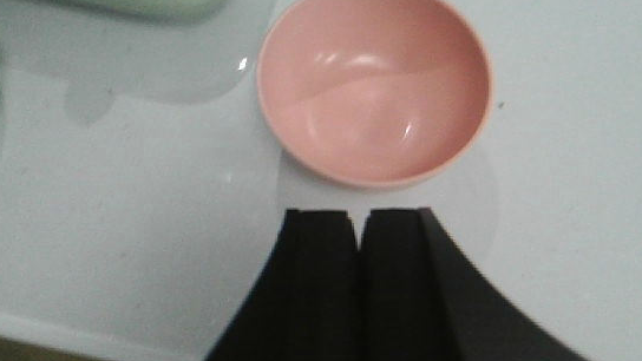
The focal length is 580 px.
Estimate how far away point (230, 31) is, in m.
0.400
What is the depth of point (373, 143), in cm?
34.8
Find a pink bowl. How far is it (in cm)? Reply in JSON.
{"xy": [373, 71], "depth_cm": 36.6}
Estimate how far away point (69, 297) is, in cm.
30.9
